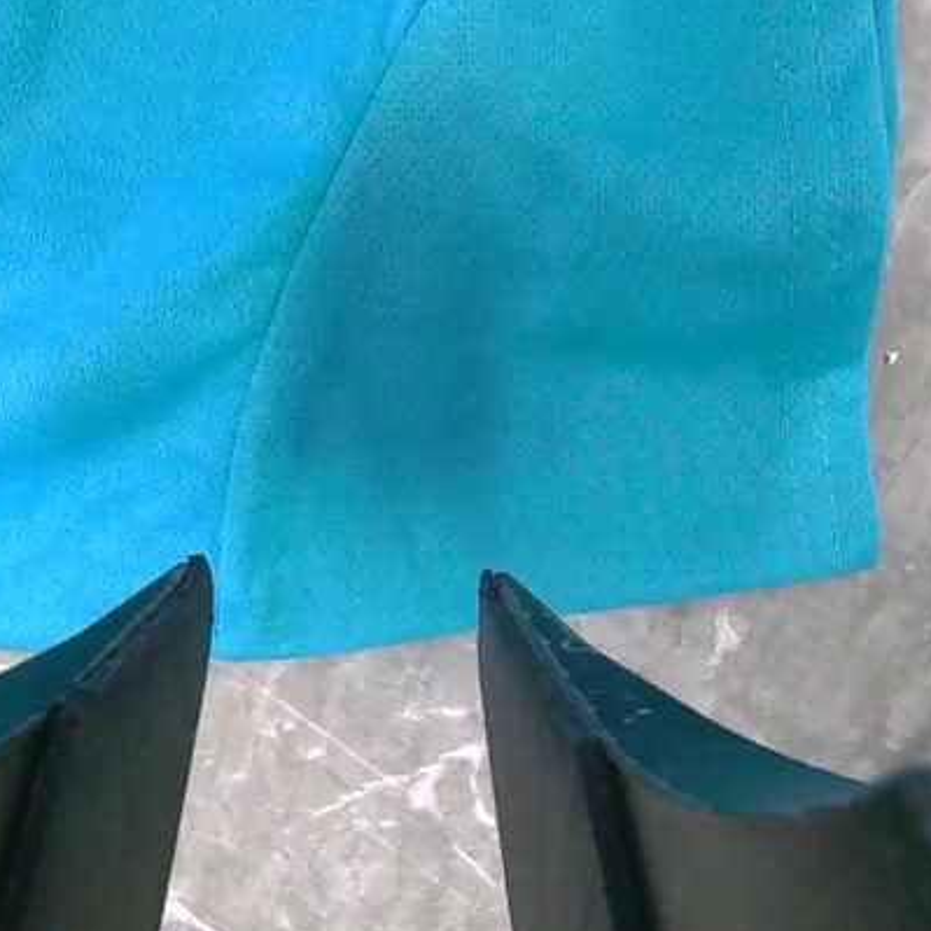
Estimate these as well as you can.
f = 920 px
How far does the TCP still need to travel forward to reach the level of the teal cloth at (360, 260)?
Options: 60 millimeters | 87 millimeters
60 millimeters
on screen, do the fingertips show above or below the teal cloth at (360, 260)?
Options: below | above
below
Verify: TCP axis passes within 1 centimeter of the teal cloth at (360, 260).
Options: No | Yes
No
